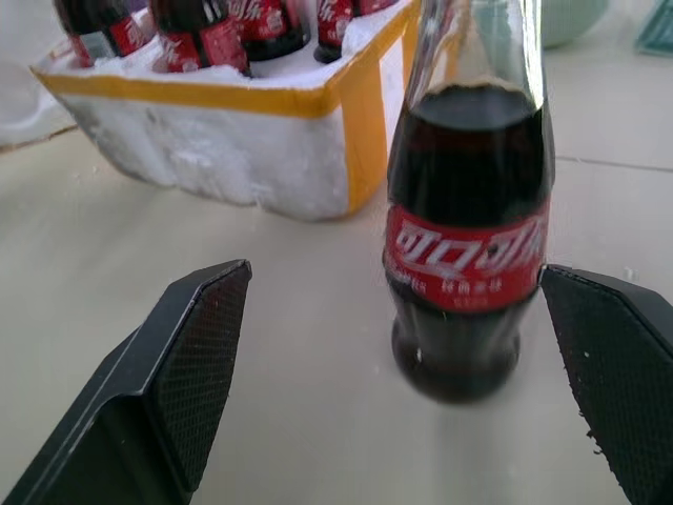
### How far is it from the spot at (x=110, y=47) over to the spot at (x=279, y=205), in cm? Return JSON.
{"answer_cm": 17}

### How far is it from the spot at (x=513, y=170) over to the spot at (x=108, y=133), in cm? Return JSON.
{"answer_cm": 30}

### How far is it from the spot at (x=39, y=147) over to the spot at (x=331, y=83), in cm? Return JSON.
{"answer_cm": 41}

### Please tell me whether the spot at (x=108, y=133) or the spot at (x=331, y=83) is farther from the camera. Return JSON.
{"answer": "spot at (x=108, y=133)"}

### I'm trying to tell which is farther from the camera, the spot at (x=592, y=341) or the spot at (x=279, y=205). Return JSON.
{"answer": "spot at (x=279, y=205)"}

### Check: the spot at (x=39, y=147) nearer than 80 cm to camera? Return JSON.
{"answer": true}

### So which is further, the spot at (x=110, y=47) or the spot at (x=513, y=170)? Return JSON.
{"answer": "spot at (x=110, y=47)"}

